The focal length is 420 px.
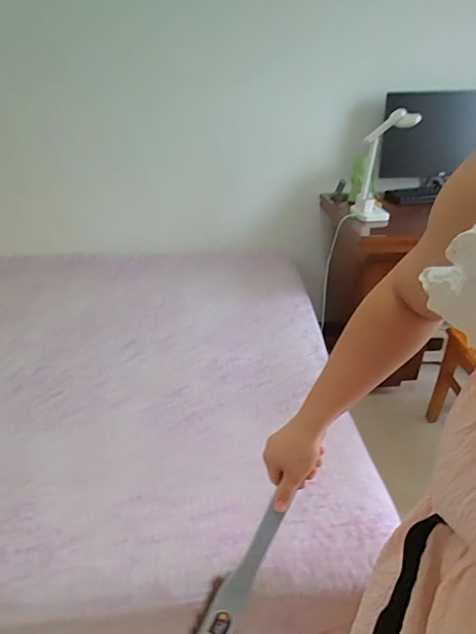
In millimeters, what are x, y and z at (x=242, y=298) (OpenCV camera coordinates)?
(19, -80, 1788)

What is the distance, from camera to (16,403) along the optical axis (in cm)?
117.7

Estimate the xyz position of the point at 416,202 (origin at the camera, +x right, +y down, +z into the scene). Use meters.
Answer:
(0.705, -0.452, 1.680)

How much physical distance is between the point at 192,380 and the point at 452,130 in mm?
1478

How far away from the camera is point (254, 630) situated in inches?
28.89

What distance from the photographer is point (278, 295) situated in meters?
1.582

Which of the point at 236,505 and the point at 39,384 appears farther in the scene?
the point at 39,384

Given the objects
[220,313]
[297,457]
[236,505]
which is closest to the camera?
[297,457]

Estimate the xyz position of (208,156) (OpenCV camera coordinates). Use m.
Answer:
(-0.089, -0.484, 1.283)

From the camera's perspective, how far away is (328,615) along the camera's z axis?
0.754m

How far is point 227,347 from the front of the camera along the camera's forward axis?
1.372 m

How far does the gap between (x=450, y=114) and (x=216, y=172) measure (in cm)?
101.1

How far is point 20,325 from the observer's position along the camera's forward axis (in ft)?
4.938

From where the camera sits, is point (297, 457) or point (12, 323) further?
point (12, 323)

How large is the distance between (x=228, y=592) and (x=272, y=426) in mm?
505

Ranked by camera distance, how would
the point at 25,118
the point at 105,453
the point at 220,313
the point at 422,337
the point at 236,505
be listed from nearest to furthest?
the point at 422,337
the point at 236,505
the point at 105,453
the point at 25,118
the point at 220,313

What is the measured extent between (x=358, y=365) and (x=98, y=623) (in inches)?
25.47

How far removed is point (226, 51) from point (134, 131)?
1.043 feet

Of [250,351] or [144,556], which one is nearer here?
[144,556]

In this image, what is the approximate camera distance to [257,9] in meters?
0.658

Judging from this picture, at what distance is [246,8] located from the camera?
24.34 inches

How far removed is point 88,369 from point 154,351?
202 millimetres

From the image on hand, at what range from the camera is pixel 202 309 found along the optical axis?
1628 millimetres
